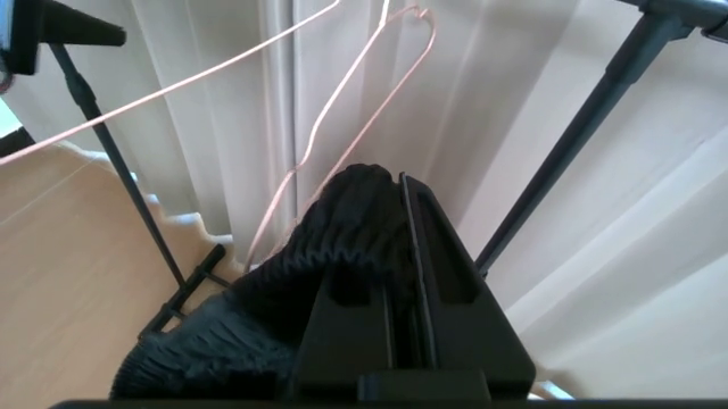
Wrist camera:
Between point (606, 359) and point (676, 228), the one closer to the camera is point (676, 228).
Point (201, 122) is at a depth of 971 mm.
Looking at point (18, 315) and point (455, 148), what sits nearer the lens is point (455, 148).
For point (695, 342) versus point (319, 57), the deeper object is point (695, 342).
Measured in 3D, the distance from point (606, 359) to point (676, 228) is 526 mm.
